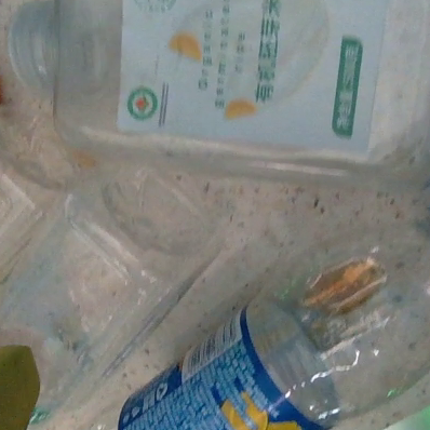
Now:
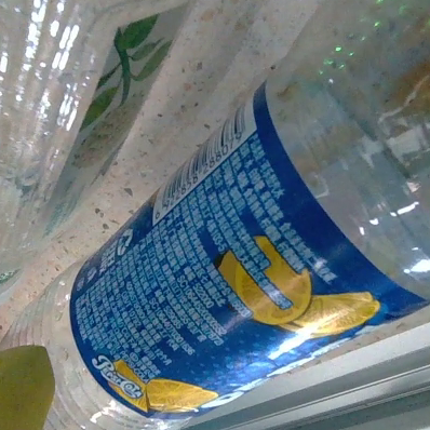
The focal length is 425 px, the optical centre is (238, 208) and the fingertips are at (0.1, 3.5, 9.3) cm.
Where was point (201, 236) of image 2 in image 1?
[212, 390]
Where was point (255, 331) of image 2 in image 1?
out of view
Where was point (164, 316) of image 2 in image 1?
out of view
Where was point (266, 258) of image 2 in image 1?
[245, 404]
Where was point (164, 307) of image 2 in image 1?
out of view
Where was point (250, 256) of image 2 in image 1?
[237, 402]
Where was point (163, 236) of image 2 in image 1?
[189, 389]
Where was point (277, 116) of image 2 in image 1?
[251, 329]
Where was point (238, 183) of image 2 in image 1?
[232, 364]
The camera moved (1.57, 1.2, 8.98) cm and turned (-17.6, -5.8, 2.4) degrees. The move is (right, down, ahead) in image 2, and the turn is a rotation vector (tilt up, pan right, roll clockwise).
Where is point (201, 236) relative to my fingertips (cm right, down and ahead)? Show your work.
In image 1: (212, 390)
Lens distortion: small
With the camera's turn undone = (212, 390) rotated by (17.6, 5.8, -2.4) degrees = (260, 249)
Disparity in x = 260 − 201 = 59 px
Pixels from centre = 260 − 238 = 22 px
Depth = (focal length × move right − pixels from centre × move ahead) ÷ disparity = (425 × 1.57 − 22 × 8.98) ÷ 59 = (667.25 − 197.56) ÷ 59 = 469.69 ÷ 59 = 8.0 cm
Right of the camera = (x − centre x) × depth ÷ focal length = (201 − 238) × 8.0 ÷ 425 = -0.7 cm
Down from the camera = (y − centre y) × depth ÷ focal length = (236 − 208) × 8.0 ÷ 425 = 0.5 cm
From the fingertips = (right, down, depth) − fingertips = (-0.7, 0.5, 8.0) − (0.1, 3.5, 9.3) = (-0.8, -3.0, -1.3) cm
Between the fingers? no
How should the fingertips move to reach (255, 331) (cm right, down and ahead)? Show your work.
In image 1: out of view, so can't triangulate
Depth by eye ≈ 8.1 cm
Right of the camera = (x − centre x) × depth ÷ focal length = (255 − 238) × 8.1 ÷ 425 = 0.3 cm
Down from the camera = (y − centre y) × depth ÷ focal length = (331 − 208) × 8.1 ÷ 425 = 2.3 cm
From the fingertips = (right, down, depth) − fingertips = (0.3, 2.3, 8.1) − (0.1, 3.5, 9.3) = (0.2, -1.2, -1.2) cm
Between the fingers? maybe
